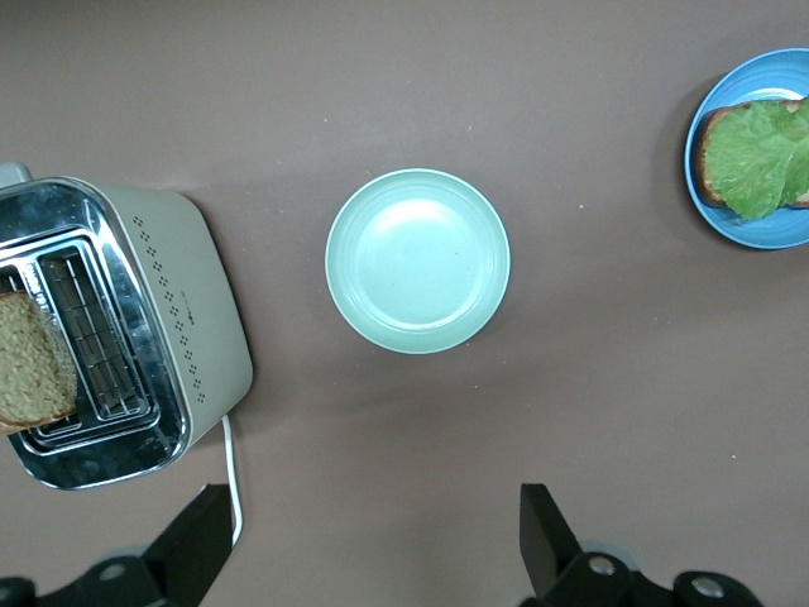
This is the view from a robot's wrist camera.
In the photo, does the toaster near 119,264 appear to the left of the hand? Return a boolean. True
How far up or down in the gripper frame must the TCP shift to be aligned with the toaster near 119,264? 8 centimetres up.
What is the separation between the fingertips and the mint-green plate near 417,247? 40 centimetres.
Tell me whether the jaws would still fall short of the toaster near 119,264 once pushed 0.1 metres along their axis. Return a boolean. True
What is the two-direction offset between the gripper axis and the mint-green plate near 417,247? 2 centimetres to the right / 10 centimetres up.
